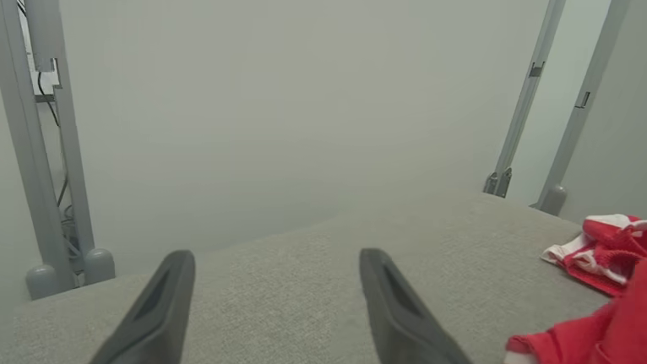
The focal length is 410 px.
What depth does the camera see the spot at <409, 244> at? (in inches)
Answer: ~16.9 inches
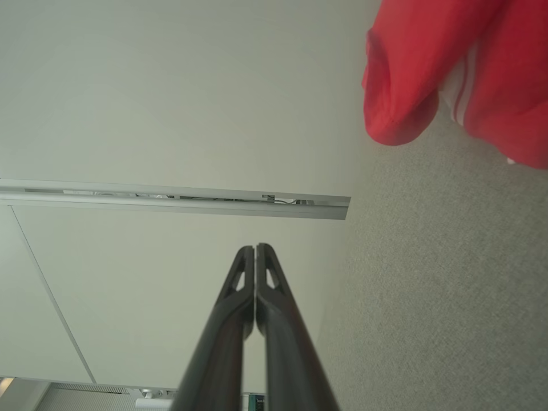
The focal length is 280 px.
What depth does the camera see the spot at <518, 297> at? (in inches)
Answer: ~6.3 inches
